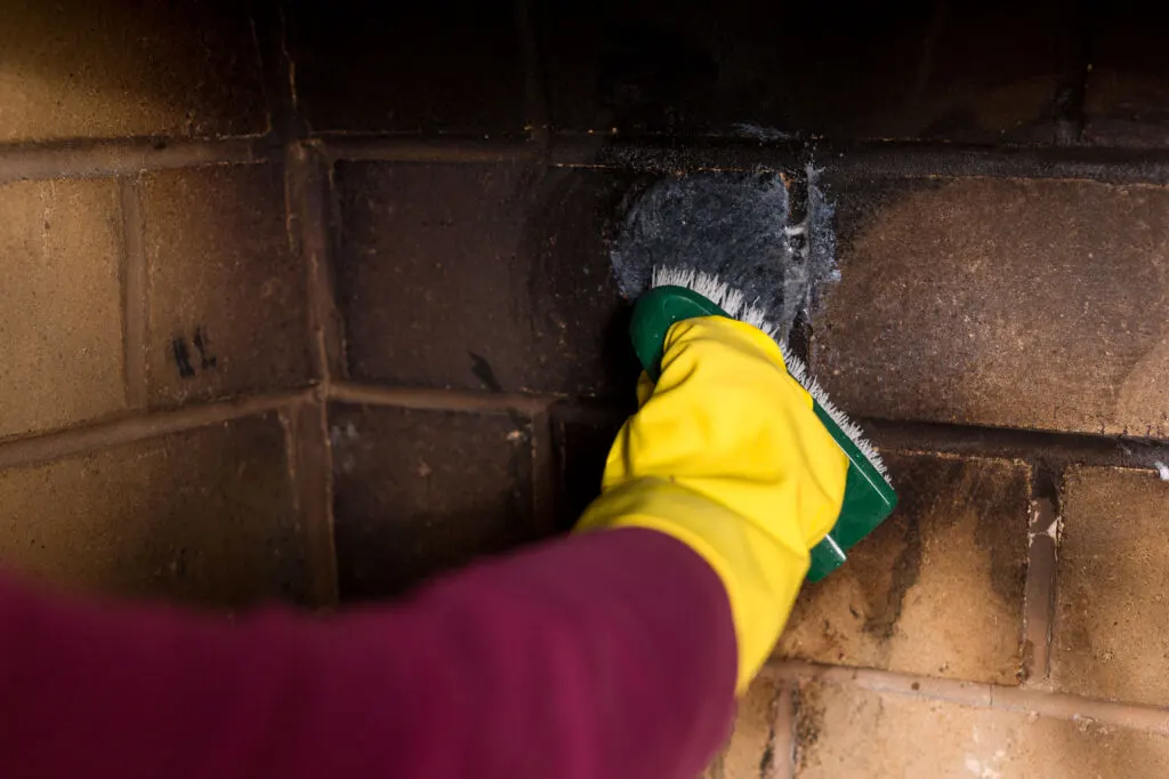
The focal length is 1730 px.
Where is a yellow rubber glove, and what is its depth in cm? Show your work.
Position in the image: (728, 472)
Opposite edges: (690, 321), (771, 650)
Apparent size = sqrt((771 - 690)^2 + (650 - 321)^2) = 339 px
True size: about 17.6 cm
Distance = focal length * true size / apparent size = 1730 * 17.6 / 339 = 89.8 cm
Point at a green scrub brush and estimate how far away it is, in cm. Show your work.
Position in the image: (851, 440)
Opposite edges: (654, 270), (879, 522)
Apparent size = sqrt((879 - 654)^2 + (522 - 270)^2) = 338 px
True size: about 19.4 cm
Distance = focal length * true size / apparent size = 1730 * 19.4 / 338 = 99.3 cm
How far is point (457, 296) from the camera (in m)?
1.102
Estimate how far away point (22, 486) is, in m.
0.999
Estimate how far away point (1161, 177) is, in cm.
95.5
